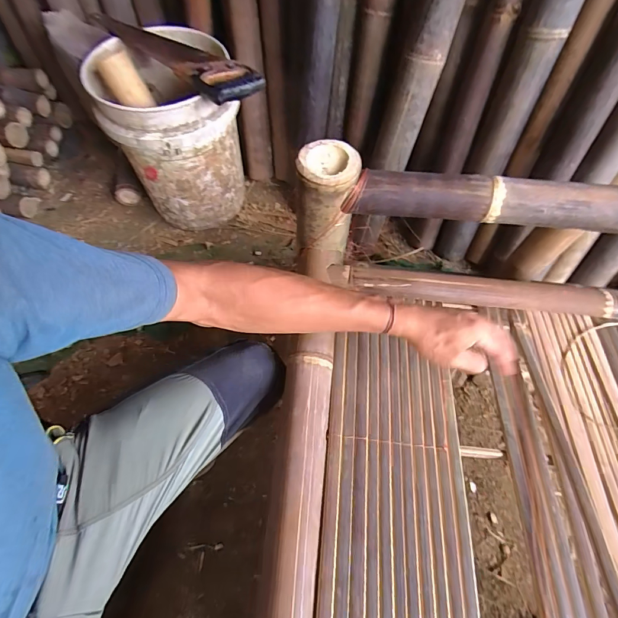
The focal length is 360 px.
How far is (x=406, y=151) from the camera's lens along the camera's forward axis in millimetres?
764

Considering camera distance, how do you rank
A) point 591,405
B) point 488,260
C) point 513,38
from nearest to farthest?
point 591,405, point 513,38, point 488,260

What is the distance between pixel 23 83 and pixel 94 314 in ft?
3.665

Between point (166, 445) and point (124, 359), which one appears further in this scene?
point (124, 359)

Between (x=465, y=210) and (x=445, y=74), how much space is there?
0.452m

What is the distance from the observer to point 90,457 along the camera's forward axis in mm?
458

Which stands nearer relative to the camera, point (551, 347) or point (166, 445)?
point (166, 445)

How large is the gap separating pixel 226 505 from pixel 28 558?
43.3 centimetres

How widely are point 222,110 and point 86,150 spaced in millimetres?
658

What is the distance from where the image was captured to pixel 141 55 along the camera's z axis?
0.794 m

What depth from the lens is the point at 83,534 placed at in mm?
412

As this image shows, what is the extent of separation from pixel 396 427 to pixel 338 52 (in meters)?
0.740

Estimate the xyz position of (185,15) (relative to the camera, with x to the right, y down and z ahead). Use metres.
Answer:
(-0.304, -0.722, 0.876)

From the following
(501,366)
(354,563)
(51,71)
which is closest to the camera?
(354,563)

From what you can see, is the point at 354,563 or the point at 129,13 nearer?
the point at 354,563

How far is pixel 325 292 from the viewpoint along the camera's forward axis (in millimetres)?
390

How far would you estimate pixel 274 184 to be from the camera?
1.075m

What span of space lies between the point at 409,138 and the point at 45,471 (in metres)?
0.794

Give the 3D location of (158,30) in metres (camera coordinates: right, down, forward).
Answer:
(-0.324, -0.599, 0.765)

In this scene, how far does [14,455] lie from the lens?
27.0 centimetres

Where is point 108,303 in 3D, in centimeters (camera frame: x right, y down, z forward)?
(-15.7, -0.4, 27.8)

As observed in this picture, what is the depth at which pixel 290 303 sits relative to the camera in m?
0.379

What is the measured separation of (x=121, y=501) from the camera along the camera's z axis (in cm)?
43.4
